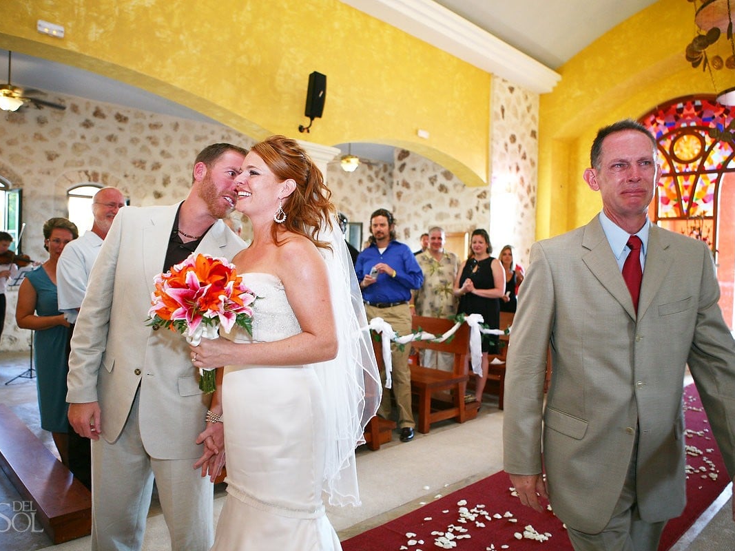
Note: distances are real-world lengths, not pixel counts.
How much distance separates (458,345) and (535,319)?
11.2 ft

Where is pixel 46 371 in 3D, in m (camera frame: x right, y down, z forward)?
(-2.14, 0.64, 3.48)

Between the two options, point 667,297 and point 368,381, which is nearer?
point 667,297

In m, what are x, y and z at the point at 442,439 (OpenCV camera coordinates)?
(0.65, 1.43, 4.61)

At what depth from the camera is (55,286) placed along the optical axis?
363cm

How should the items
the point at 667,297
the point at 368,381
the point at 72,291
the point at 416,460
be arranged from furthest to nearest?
1. the point at 416,460
2. the point at 72,291
3. the point at 368,381
4. the point at 667,297

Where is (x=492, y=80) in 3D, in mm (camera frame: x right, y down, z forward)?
(2111, -3300, 9002)

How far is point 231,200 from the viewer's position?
6.68ft

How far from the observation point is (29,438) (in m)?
3.86

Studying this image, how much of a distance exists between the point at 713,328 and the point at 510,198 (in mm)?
8054

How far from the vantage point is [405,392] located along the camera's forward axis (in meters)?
4.68

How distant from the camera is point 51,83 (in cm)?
818

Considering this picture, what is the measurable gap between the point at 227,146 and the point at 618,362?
1.60 metres

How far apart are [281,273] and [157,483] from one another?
919 mm

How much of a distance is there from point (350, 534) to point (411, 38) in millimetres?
6693

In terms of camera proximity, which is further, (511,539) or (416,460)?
(416,460)

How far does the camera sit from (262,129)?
18.9 feet

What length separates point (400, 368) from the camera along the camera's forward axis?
4648 mm

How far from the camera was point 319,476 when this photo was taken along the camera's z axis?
170 cm

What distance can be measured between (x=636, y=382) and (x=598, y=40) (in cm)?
948

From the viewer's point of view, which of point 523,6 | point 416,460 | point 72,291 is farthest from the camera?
point 523,6

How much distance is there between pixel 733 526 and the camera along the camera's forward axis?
9.92ft
